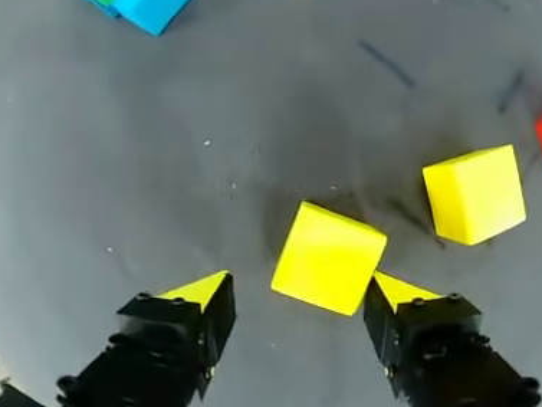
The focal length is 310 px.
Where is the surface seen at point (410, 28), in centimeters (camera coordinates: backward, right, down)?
(-11.3, 6.4, -8.1)

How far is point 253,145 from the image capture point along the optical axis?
126 mm

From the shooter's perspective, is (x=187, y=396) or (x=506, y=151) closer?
(x=187, y=396)

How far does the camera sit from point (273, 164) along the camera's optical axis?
0.125 metres

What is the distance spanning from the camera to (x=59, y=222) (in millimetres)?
142

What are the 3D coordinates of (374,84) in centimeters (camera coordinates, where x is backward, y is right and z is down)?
(-11.8, 4.4, -5.1)

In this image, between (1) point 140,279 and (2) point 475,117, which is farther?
(1) point 140,279

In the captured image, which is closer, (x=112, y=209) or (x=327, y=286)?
(x=327, y=286)

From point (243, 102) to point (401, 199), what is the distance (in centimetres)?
7.9

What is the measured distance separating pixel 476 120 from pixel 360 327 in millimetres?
110

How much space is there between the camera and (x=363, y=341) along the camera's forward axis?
127mm

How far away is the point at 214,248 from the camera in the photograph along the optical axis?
131 millimetres

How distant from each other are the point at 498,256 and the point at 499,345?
5.7 centimetres

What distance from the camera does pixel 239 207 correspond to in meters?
0.128

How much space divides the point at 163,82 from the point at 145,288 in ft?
0.323

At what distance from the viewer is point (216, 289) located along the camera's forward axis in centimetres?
9.5

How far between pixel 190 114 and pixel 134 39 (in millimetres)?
56

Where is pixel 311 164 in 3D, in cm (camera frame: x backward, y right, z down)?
(-12.4, 1.6, -1.6)

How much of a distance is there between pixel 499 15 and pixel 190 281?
0.211 m

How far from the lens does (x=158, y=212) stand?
0.133 meters

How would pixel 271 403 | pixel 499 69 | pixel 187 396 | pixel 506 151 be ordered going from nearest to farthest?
pixel 187 396, pixel 506 151, pixel 499 69, pixel 271 403

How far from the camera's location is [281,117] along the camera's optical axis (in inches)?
4.87

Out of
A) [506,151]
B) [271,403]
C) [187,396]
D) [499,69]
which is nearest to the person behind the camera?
[187,396]
